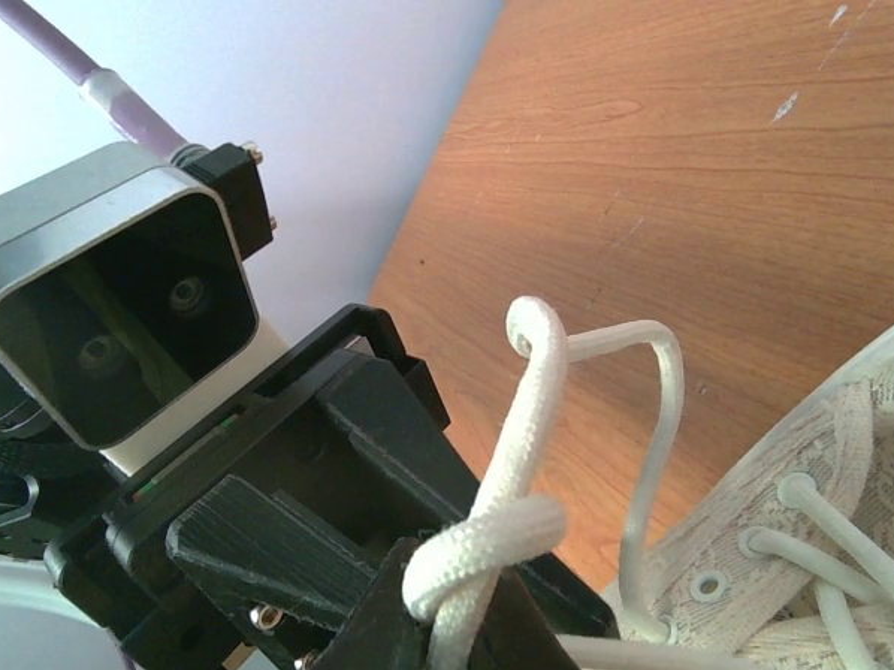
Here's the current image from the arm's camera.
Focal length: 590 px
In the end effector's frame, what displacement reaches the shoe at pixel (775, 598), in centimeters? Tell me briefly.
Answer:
Shift 7.2 cm to the right, 3.1 cm down and 2.2 cm forward.
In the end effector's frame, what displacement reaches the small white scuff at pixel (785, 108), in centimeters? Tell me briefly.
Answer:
Shift 13.8 cm to the right, 6.1 cm up and 19.1 cm forward.
